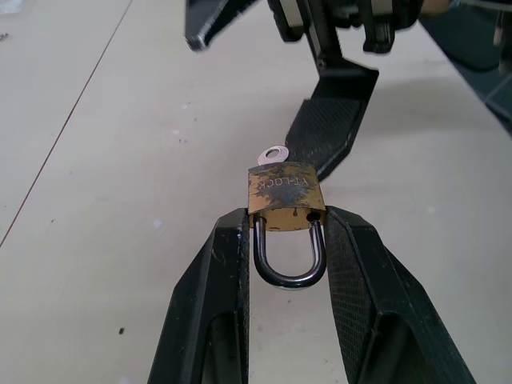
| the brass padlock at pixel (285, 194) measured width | 2.2 centimetres |
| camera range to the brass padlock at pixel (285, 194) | 9.5 centimetres |
